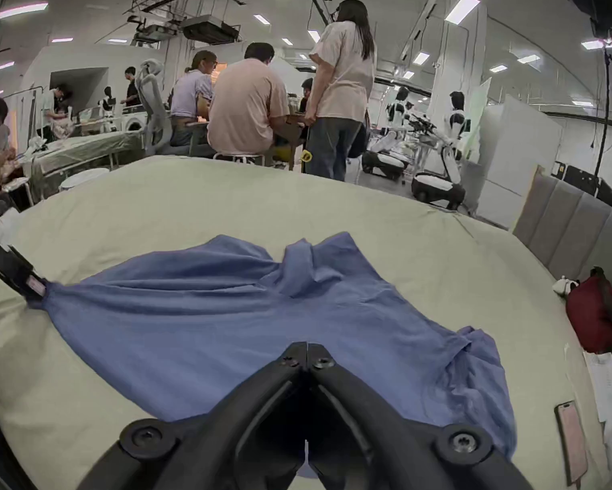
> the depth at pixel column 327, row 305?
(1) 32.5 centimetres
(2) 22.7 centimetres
(1)
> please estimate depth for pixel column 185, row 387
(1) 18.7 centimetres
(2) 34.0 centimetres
(1)
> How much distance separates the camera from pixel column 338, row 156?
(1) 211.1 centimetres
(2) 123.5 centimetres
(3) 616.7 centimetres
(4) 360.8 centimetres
(2)
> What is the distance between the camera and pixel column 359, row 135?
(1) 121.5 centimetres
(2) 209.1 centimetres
(1)
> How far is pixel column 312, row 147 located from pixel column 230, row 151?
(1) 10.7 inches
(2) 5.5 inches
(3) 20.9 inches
(3)
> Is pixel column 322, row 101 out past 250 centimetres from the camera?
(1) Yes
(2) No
(2)
